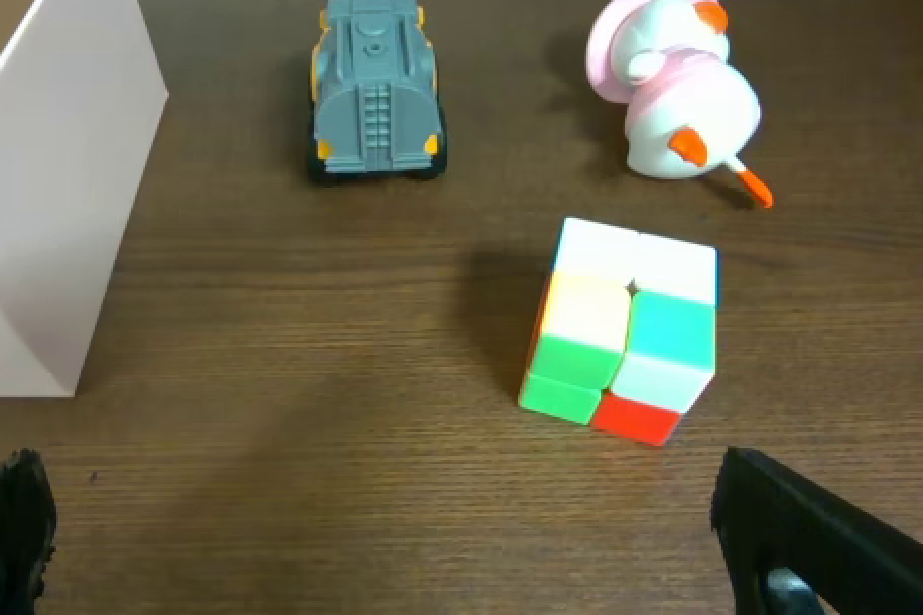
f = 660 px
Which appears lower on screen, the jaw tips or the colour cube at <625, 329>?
the jaw tips
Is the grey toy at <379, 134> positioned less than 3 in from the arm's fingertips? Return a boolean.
false
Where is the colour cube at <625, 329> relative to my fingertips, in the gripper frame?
right: 3.0 in / down: 1.2 in / forward: 3.8 in
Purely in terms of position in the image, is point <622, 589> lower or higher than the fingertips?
lower
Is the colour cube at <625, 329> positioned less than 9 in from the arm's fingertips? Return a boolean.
true
